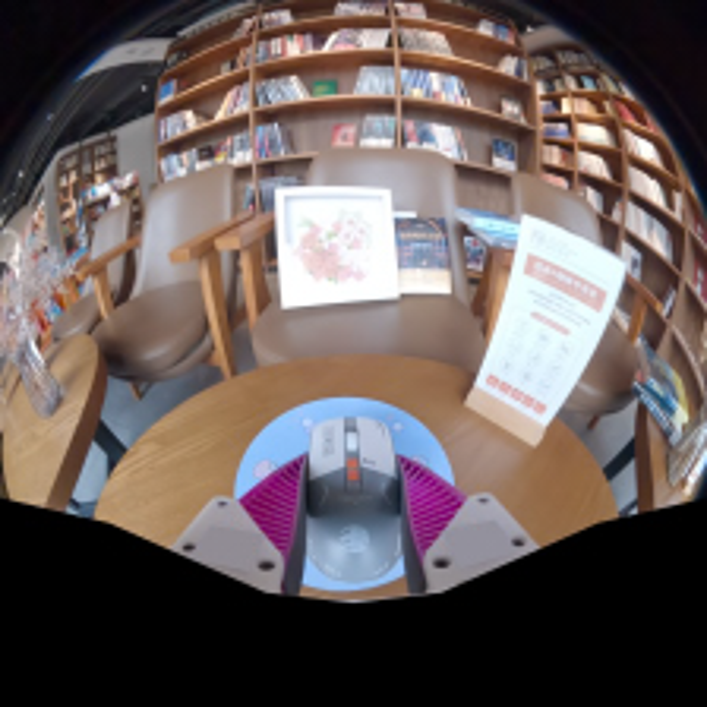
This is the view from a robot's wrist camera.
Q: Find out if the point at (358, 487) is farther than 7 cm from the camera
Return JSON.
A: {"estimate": true}
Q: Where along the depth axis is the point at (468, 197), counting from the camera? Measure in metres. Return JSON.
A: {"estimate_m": 1.584}
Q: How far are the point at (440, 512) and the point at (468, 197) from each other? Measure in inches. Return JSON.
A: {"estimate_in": 79.9}
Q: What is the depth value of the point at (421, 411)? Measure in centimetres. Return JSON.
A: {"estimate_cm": 29.3}
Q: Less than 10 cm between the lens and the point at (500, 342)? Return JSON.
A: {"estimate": false}
